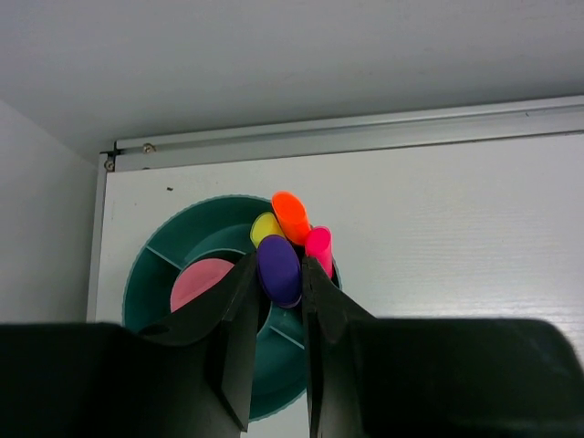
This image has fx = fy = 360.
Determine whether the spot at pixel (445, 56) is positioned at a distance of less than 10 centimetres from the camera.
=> no
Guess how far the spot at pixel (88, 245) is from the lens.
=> 46.5 centimetres
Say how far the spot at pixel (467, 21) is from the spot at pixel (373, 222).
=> 19.2 centimetres
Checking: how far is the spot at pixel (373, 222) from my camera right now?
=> 34.3 centimetres
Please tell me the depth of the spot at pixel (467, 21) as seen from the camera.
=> 30.4 centimetres
